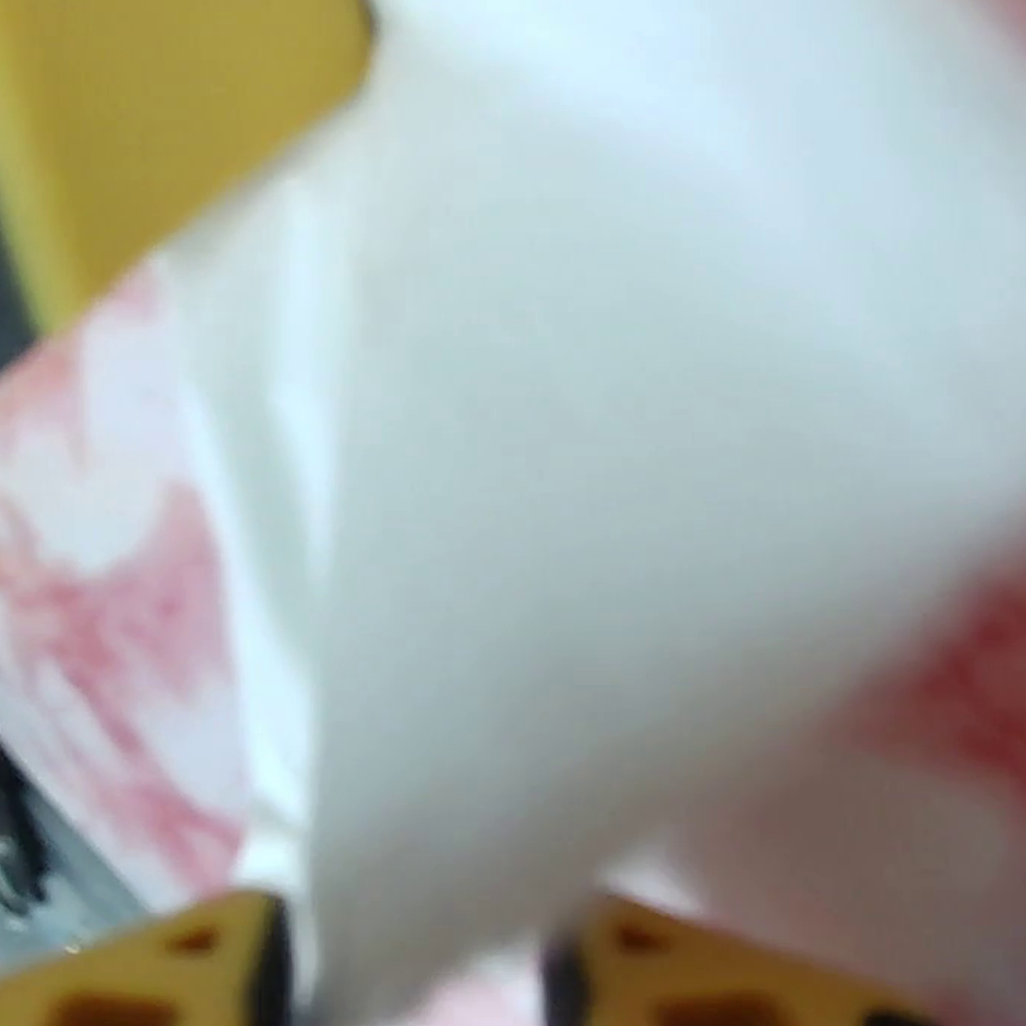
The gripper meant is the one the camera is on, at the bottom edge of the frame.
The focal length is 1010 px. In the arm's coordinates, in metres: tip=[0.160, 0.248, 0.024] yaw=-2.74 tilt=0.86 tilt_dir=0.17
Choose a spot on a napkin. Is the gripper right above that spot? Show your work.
Napkin: pixel (643, 325)
Spot straight below the gripper: (451, 940)
Error right in the picture ≈ 0.006 m
Error up in the picture ≈ 0.060 m
Picture right, in the arm's axes = (cos(yaw), sin(yaw)) = (cos(-2.74), sin(-2.74)) = (-0.920, -0.391)
Picture up, in the arm's axes = (-sin(yaw), cos(yaw)) = (0.391, -0.920)
Move = error right × picture right + error up × picture up = 0.006 × (-0.920, -0.391) + 0.060 × (0.391, -0.920) = (0.018, -0.058) m
Goal = tip + move = (0.160, 0.248) + (0.018, -0.058) = (0.178, 0.190) m
Length of the move = √(0.018² + (-0.058)²) = 0.061 m
Lined up (within 0.02 m)? 0.061 ≥ 0.02, so no
